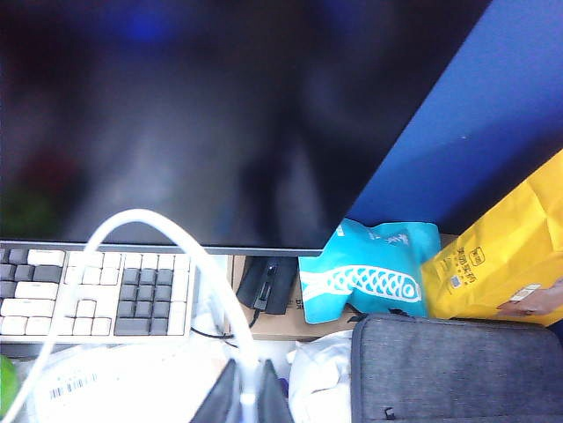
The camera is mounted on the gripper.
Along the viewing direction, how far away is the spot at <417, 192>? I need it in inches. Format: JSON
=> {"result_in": 21.5}
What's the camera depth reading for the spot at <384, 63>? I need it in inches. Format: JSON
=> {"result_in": 8.2}
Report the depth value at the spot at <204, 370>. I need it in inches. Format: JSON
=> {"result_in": 18.8}
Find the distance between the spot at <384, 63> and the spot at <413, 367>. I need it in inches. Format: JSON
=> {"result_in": 13.8}
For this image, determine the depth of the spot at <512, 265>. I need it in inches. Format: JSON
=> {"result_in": 16.8}
